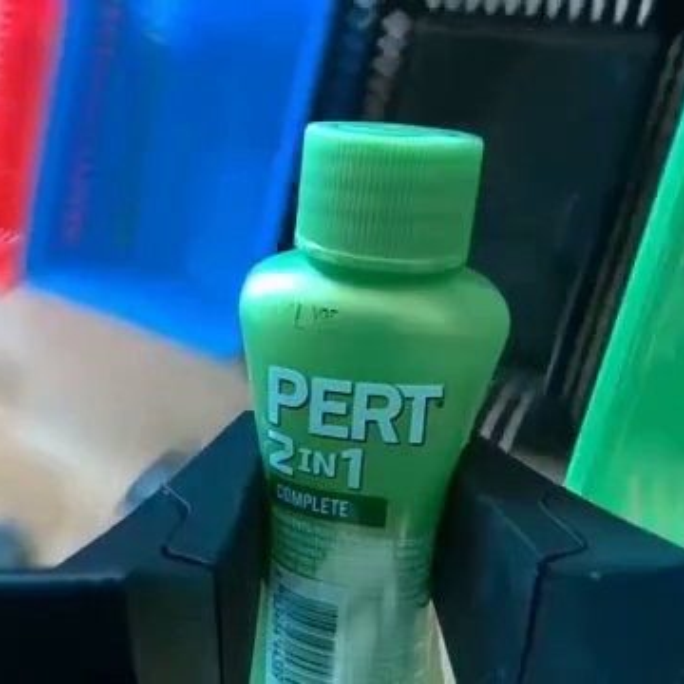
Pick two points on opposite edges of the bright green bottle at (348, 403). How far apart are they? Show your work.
Physical size ≈ 2.8 cm
Opposite edges: (255, 403), (479, 403)
Size in the image = 479 - 255 = 224 px
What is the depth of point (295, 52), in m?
0.230
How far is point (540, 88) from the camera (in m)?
0.204
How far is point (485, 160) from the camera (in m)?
0.215
